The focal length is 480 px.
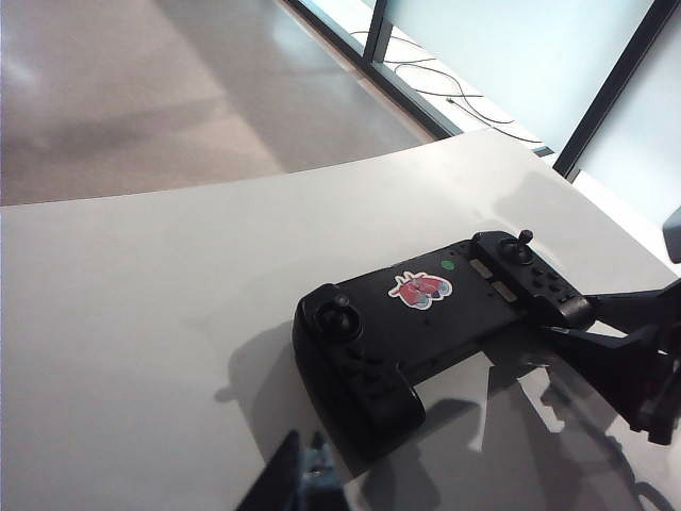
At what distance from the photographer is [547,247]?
465mm

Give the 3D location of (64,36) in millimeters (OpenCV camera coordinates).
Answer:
(-1093, -843, 1853)

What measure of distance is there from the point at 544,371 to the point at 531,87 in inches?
57.27

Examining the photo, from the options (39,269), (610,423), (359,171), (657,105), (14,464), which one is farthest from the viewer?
(657,105)

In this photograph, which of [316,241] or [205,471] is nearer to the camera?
[205,471]

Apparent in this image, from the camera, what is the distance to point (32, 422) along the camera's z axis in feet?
0.830

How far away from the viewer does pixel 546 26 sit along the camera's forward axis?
4.867 feet

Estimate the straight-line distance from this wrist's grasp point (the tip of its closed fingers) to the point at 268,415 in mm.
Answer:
202

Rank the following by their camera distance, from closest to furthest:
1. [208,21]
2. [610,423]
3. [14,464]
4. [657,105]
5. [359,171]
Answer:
1. [14,464]
2. [610,423]
3. [359,171]
4. [657,105]
5. [208,21]

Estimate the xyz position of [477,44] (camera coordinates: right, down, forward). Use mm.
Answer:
(449, -748, 1709)

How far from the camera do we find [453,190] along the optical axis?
49.6 centimetres

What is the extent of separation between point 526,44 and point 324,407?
158.8 centimetres

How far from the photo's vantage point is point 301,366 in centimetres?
30.5

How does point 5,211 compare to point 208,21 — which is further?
point 208,21

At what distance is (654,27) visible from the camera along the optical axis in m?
1.220

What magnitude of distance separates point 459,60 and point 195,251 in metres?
1.693

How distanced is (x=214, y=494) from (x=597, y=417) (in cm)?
26.0

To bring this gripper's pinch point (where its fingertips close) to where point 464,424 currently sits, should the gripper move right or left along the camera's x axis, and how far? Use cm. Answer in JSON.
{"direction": "right", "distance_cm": 8.3}

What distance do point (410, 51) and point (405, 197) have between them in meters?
2.021

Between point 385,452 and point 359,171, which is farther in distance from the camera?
point 359,171

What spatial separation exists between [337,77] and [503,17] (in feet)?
2.571

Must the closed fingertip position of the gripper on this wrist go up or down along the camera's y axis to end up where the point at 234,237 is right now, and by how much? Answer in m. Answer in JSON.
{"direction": "up", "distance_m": 0.053}

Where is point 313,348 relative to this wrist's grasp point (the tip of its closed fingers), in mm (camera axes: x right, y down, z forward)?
(-12, 17, 192)

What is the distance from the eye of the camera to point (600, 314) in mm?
369

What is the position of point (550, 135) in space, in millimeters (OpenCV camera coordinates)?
(656, -395, 1583)

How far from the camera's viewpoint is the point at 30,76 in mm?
1635

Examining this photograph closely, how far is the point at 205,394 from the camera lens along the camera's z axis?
11.25 inches
